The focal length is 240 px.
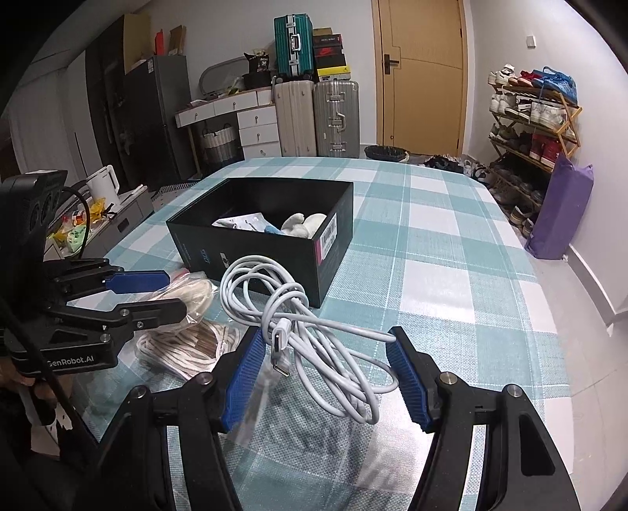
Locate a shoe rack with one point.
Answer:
(530, 118)

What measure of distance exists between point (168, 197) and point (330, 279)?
219.7cm

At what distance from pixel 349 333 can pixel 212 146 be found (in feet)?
7.286

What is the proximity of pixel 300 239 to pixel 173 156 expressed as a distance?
7.917ft

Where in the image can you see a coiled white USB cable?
(310, 326)

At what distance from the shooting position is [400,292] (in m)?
0.225

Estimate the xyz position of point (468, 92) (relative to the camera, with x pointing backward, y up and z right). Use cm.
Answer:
(-157.6, 178.0, 142.3)

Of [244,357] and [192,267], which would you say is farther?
[192,267]

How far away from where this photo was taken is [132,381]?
15.2 centimetres

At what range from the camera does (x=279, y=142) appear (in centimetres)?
177.6

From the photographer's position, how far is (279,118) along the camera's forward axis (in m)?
1.626

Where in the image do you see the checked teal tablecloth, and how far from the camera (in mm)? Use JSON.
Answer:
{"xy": [451, 275], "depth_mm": 239}

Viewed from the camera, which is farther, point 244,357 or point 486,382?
point 486,382

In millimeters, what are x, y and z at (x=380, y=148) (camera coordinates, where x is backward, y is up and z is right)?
(-1250, 716, 319)

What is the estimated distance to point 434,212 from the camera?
1.133 ft

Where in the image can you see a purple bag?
[561, 212]

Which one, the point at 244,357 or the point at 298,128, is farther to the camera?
the point at 298,128

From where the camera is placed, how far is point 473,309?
0.662 ft

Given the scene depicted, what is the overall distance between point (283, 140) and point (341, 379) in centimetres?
204.2

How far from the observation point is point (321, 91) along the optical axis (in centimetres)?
146.0

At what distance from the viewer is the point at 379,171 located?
19.35 inches
